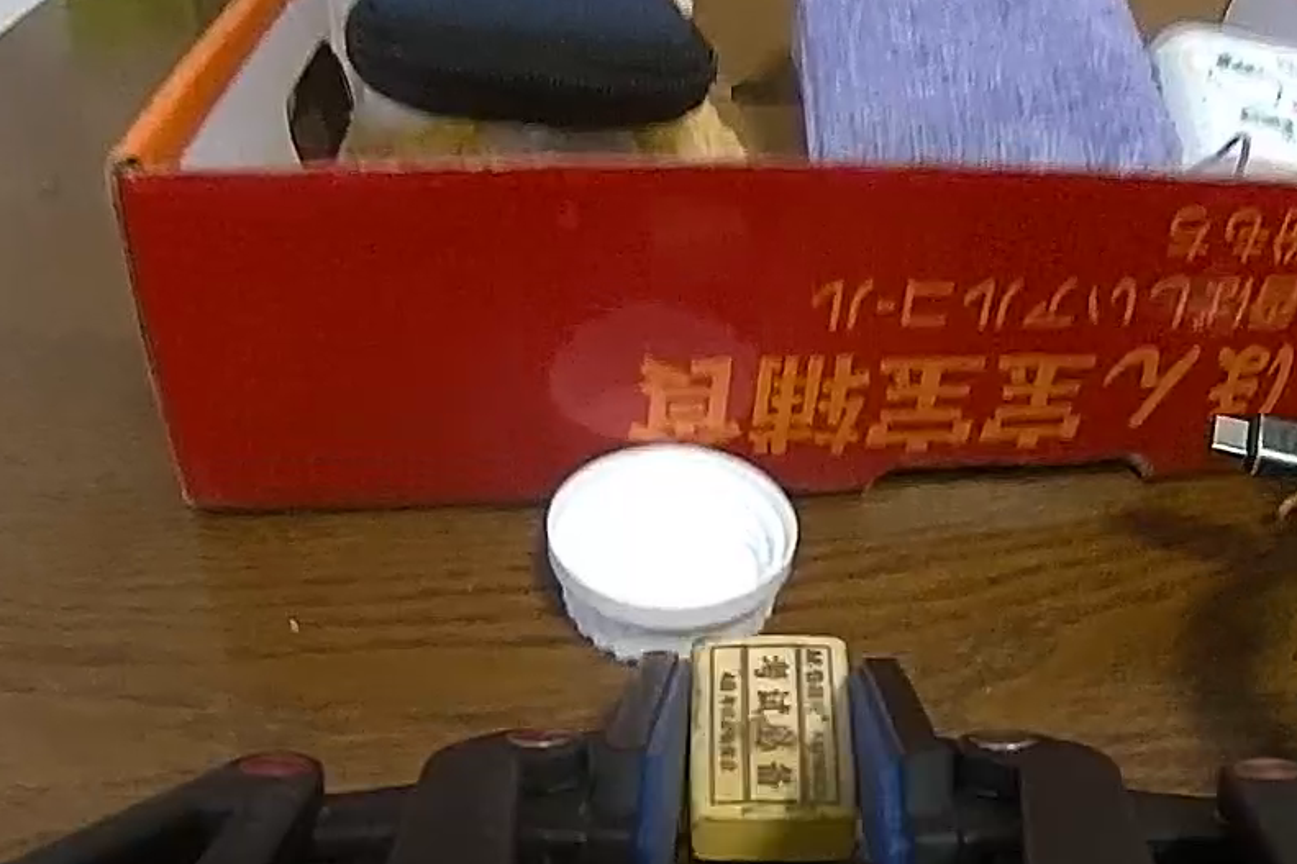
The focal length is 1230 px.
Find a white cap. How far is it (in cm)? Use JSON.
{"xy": [669, 546], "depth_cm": 20.4}
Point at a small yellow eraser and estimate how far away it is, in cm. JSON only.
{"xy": [769, 702], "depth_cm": 14.5}
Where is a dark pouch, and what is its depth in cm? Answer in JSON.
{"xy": [505, 7], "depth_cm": 22.3}
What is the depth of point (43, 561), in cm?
20.8
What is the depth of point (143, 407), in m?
0.25
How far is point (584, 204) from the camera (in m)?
0.20
